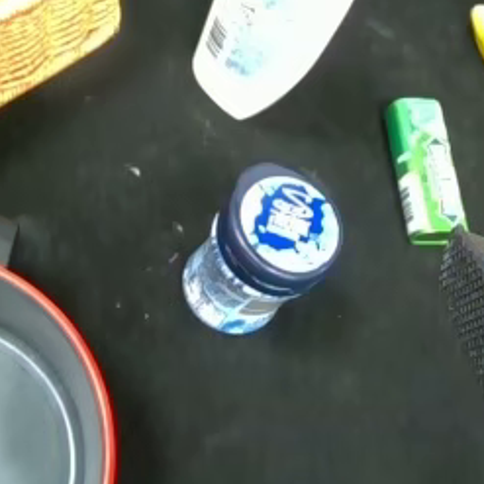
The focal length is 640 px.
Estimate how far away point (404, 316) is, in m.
0.326
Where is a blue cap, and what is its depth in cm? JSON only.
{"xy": [279, 226], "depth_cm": 23.9}
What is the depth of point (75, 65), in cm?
33.7
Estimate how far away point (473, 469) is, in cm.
30.6
